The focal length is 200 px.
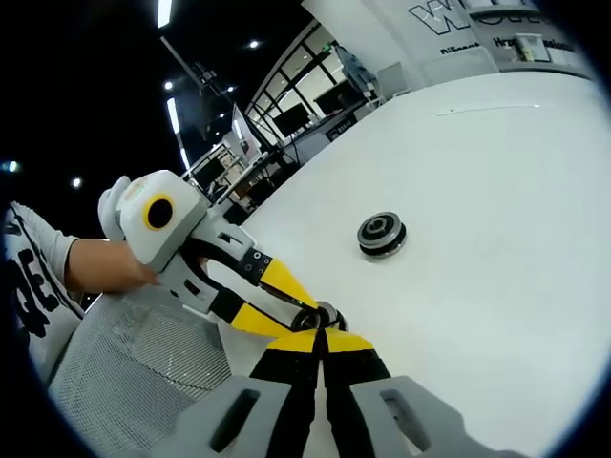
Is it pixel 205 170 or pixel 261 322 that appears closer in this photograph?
pixel 261 322

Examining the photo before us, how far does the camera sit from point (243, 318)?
0.125 m

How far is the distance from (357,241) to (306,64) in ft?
13.485

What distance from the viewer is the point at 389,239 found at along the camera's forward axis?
0.499 ft

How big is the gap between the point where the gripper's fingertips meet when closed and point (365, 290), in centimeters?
4.7

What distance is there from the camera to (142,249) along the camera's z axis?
0.360 ft

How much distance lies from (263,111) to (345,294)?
507.7 centimetres

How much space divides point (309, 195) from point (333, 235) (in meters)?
0.183

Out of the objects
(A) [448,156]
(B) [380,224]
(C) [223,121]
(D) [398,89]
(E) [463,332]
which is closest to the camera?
(E) [463,332]

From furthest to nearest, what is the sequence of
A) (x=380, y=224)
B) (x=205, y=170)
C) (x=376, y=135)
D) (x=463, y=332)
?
1. (x=205, y=170)
2. (x=376, y=135)
3. (x=380, y=224)
4. (x=463, y=332)

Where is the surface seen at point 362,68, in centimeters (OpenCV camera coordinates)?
(54.9, -191.0, 169.5)

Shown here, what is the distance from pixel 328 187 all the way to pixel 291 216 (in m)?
0.088

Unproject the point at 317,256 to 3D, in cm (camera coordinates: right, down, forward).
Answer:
(0.3, 2.5, 22.7)

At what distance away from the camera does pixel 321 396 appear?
0.100 meters

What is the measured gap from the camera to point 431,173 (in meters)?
0.205

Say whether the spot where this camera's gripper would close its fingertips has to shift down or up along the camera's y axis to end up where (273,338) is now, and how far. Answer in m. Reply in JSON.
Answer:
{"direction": "down", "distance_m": 0.036}

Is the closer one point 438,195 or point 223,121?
point 438,195

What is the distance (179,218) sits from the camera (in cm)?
13.4

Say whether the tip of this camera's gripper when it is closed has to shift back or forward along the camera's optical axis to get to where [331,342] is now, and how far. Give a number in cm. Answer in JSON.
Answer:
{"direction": "back", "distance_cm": 4.0}

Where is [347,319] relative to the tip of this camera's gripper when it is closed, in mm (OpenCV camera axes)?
(20, 2, 15)

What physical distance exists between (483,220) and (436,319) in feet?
0.287

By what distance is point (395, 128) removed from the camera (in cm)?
41.6

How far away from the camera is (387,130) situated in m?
0.444

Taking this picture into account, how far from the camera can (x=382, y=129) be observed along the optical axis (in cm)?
46.8

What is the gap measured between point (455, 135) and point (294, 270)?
312 millimetres

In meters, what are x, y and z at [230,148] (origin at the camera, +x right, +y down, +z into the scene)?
(-1.974, -2.014, 4.155)

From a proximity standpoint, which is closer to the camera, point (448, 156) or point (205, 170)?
point (448, 156)
